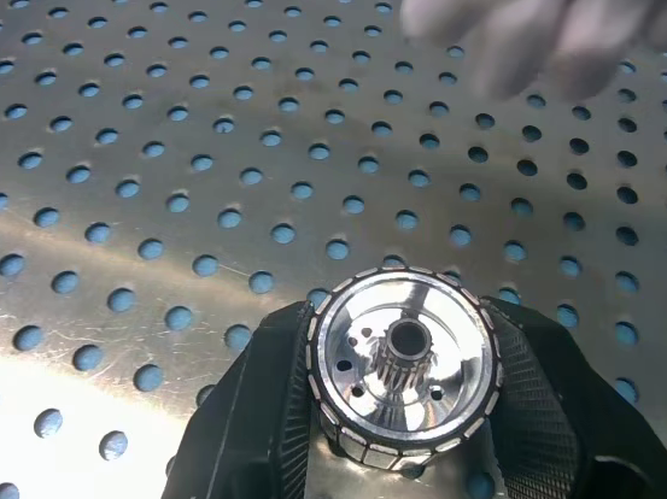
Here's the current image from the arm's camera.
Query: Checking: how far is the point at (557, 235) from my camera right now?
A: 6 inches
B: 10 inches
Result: A
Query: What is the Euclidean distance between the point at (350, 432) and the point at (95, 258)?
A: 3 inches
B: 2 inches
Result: A
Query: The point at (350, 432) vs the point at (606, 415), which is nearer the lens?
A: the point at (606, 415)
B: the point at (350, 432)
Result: A
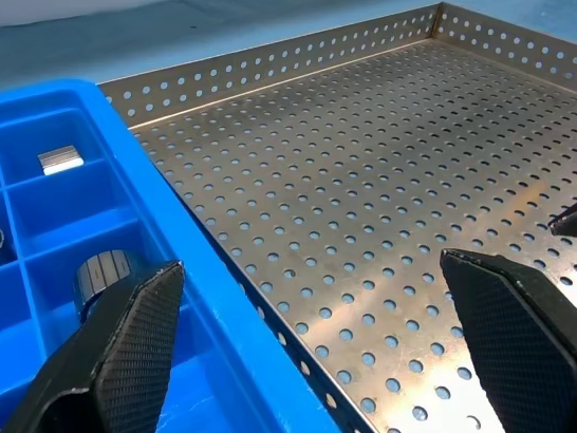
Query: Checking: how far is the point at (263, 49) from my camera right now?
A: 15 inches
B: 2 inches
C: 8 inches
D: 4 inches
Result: A
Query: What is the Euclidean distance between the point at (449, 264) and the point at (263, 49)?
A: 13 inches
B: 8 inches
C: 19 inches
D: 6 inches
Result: A
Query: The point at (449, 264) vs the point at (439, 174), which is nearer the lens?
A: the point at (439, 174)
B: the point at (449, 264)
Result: B
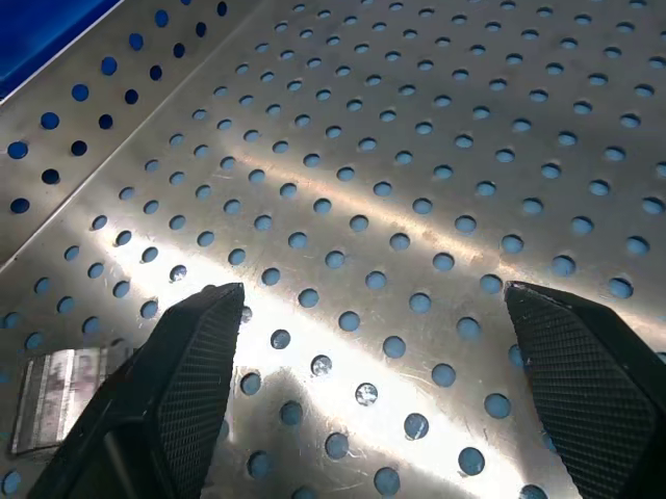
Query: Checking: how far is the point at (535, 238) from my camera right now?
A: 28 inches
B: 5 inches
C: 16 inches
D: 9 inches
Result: B
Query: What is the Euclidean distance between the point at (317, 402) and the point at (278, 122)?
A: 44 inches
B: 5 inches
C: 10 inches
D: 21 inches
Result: B
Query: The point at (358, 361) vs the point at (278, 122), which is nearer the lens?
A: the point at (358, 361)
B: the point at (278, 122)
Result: A
